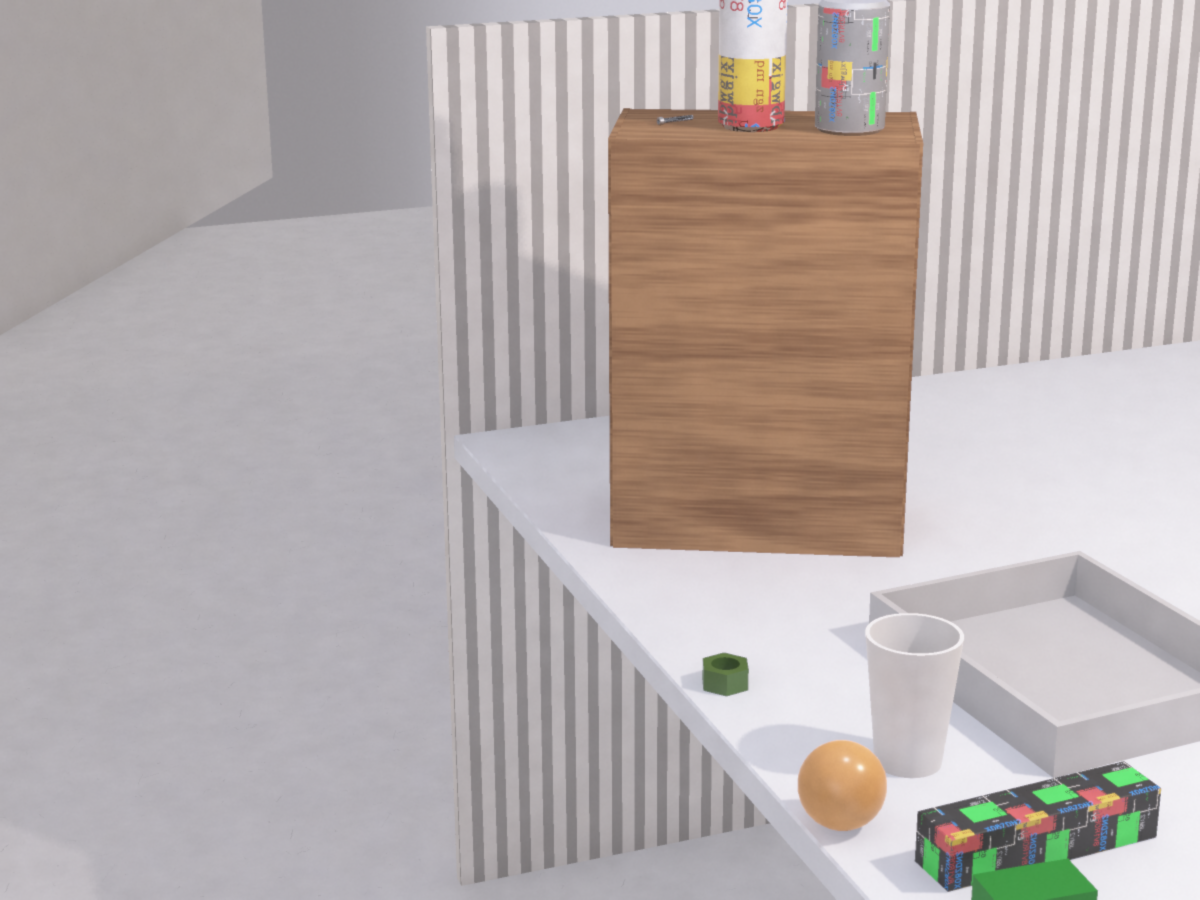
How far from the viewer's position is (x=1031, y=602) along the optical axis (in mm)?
1867

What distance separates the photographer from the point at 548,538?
6.672 ft

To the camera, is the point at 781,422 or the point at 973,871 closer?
the point at 973,871

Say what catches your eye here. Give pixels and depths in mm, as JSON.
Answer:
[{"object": "box", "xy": [1037, 823], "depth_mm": 1432}, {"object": "tray", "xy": [1066, 659], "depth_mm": 1759}]

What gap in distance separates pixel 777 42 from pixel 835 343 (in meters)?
0.29

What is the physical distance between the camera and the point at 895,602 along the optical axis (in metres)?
1.80

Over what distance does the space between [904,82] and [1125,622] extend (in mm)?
824

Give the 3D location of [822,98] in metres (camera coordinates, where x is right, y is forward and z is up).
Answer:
(0.208, 1.877, 0.329)

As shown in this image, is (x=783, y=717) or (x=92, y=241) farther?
(x=92, y=241)

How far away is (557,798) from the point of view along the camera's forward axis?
253.8 centimetres

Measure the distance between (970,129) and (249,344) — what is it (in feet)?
8.60

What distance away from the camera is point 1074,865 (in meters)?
1.39

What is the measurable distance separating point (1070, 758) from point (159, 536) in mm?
2355

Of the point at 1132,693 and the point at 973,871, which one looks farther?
the point at 1132,693

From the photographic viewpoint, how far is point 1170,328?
263.3 centimetres

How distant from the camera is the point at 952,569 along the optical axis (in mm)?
1953

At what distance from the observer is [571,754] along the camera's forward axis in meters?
2.52

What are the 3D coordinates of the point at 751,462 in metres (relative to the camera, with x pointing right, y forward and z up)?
(0.148, 1.963, -0.012)
